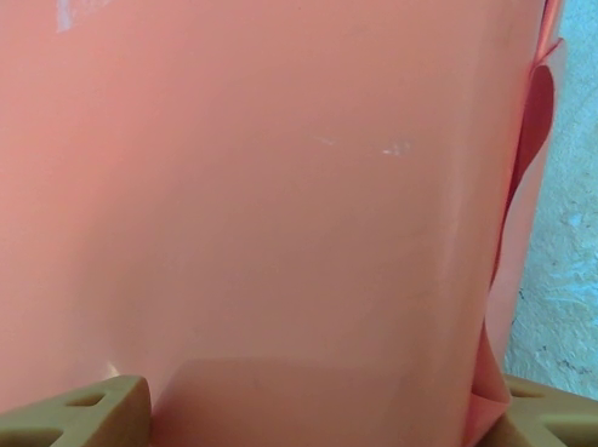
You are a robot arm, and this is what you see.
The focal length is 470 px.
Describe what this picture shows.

A smooth, salmon-orange sheet-like item with folded edges on the right fills most of the view, with a rough bluish-grey surface beside it and gripper fingertips at the bottom.

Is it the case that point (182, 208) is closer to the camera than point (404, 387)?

no

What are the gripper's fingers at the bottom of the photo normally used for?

They are normally used for grasping and holding objects.

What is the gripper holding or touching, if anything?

Possibly the smooth salmon-orange material between its fingers, but contact isn't clear

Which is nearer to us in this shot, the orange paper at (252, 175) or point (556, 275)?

the orange paper at (252, 175)

